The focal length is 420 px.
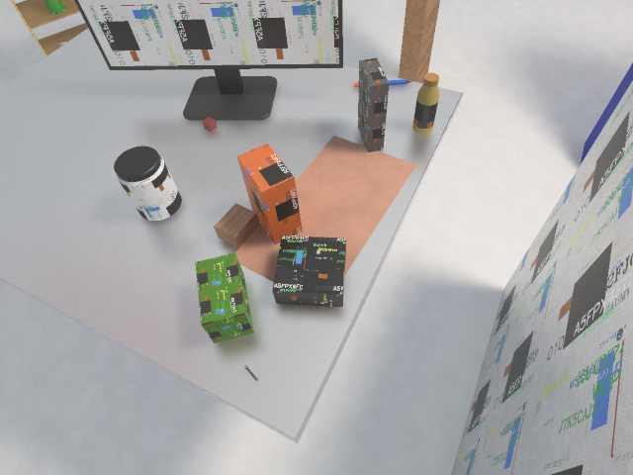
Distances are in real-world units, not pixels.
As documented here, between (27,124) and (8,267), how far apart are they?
0.453m

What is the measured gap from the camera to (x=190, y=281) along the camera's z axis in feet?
2.505

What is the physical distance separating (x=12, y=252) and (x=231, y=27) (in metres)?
0.645

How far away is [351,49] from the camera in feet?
8.373

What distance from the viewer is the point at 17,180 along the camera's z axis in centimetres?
94.6

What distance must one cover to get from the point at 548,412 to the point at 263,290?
1.592 ft

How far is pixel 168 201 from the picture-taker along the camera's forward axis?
2.703 ft

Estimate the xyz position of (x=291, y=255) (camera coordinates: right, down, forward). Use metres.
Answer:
(-0.044, 0.032, 0.726)

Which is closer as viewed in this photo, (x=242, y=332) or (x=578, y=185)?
(x=242, y=332)

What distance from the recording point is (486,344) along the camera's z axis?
4.742 feet

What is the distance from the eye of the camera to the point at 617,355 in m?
0.479

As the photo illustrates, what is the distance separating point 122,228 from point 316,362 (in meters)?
0.483

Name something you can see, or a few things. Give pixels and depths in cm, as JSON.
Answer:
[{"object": "box", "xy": [271, 192], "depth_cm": 68.8}, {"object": "block", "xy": [236, 225], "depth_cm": 78.5}]

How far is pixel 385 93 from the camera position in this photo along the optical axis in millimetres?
810

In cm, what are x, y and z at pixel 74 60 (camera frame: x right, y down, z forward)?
(-70.4, -51.4, 122.5)

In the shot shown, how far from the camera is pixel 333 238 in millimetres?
741

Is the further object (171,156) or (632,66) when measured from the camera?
(632,66)

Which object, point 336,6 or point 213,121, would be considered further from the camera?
point 213,121
